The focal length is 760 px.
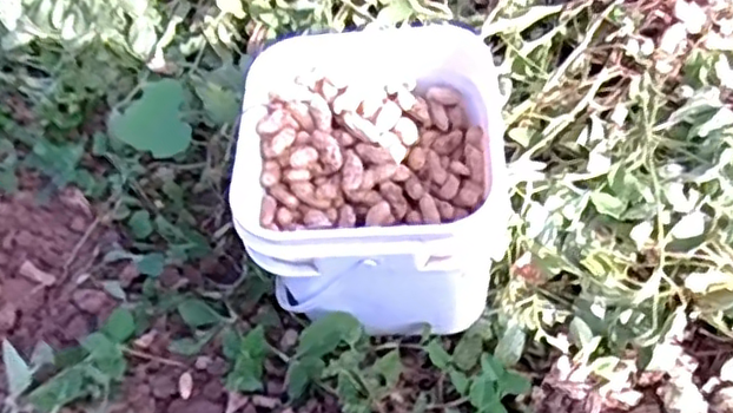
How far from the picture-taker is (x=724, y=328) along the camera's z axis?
69.5 cm

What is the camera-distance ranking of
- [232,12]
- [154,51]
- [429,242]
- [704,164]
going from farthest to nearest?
[154,51] → [232,12] → [704,164] → [429,242]

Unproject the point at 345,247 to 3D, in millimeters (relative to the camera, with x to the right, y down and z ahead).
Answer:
(-15, 30, 555)

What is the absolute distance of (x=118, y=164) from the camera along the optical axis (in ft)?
2.62

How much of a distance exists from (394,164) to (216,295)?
0.732 ft

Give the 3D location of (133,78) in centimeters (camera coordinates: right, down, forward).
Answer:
(-26.3, -14.5, 86.5)

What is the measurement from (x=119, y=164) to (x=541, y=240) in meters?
0.44

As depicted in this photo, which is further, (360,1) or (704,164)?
(360,1)

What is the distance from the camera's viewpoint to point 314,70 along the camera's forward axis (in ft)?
2.20

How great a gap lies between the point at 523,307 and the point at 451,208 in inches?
5.53

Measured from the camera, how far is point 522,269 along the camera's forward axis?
740 millimetres

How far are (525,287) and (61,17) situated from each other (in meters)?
0.59

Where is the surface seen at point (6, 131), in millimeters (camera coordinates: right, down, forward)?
(-395, -82, 838)

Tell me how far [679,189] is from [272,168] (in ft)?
1.22

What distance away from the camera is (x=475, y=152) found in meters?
0.67

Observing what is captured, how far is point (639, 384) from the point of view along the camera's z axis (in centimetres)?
70.7

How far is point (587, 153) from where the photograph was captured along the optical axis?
0.75 metres

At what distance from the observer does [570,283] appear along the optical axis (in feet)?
2.43

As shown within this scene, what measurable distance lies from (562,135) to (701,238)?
0.17 metres

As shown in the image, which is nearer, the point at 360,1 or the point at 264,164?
the point at 264,164

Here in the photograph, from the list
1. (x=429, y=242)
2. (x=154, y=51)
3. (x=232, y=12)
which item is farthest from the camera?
(x=154, y=51)

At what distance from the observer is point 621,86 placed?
29.72 inches

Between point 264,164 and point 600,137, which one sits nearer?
point 264,164
